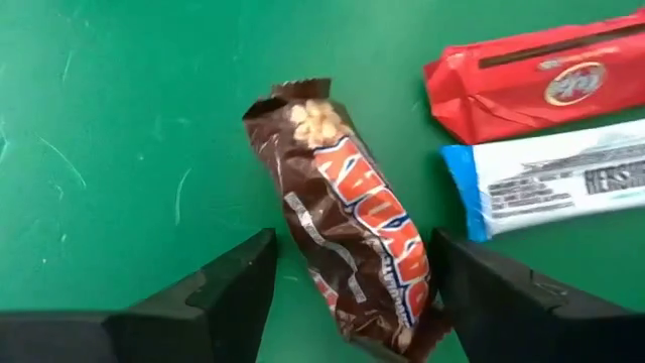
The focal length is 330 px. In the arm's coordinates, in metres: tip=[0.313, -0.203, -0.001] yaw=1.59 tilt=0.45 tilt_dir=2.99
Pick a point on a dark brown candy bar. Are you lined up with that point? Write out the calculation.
Dark brown candy bar: pixel (353, 242)
Spot straight below the gripper: (355, 241)
Gap right in the image ≈ -0.005 m
Gap up in the image ≈ 0.001 m
Image right, in the arm's axes = (cos(yaw), sin(yaw)) = (cos(1.59), sin(1.59)) = (-0.019, 1.000)
Image up, in the arm's axes = (-sin(yaw), cos(yaw)) = (-1.000, -0.019)
Move = gap right * image right + gap up * image up = -0.005 * (-0.019, 1.000) + 0.001 * (-1.000, -0.019) = (-0.001, -0.005) m
Goal = tip + move = (0.313, -0.203) + (-0.001, -0.005) = (0.312, -0.208) m
Distance to move = sqrt((-0.001)^2 + (-0.005)^2) = 0.005 m
Lined up (within 0.02 m)? 0.005 < 0.02, so yes
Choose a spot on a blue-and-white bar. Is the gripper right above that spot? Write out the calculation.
Blue-and-white bar: pixel (554, 182)
Spot straight below the gripper: (355, 241)
Gap right in the image ≈ 0.065 m
Gap up in the image ≈ 0.019 m
Image right, in the arm's axes = (cos(yaw), sin(yaw)) = (cos(1.59), sin(1.59)) = (-0.019, 1.000)
Image up, in the arm's axes = (-sin(yaw), cos(yaw)) = (-1.000, -0.019)
Move = gap right * image right + gap up * image up = 0.065 * (-0.019, 1.000) + 0.019 * (-1.000, -0.019) = (-0.020, 0.065) m
Goal = tip + move = (0.313, -0.203) + (-0.020, 0.065) = (0.293, -0.138) m
Distance to move = sqrt((-0.020)^2 + 0.065^2) = 0.068 m
Lined up (within 0.02 m)? 0.068 >= 0.02, so no
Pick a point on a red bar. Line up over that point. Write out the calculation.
Red bar: pixel (534, 85)
Spot straight below the gripper: (355, 241)
Gap right in the image ≈ 0.058 m
Gap up in the image ≈ 0.051 m
Image right, in the arm's axes = (cos(yaw), sin(yaw)) = (cos(1.59), sin(1.59)) = (-0.019, 1.000)
Image up, in the arm's axes = (-sin(yaw), cos(yaw)) = (-1.000, -0.019)
Move = gap right * image right + gap up * image up = 0.058 * (-0.019, 1.000) + 0.051 * (-1.000, -0.019) = (-0.052, 0.057) m
Goal = tip + move = (0.313, -0.203) + (-0.052, 0.057) = (0.261, -0.146) m
Distance to move = sqrt((-0.052)^2 + 0.057^2) = 0.077 m
Lined up already (within 0.02 m)? 0.077 >= 0.02, so no
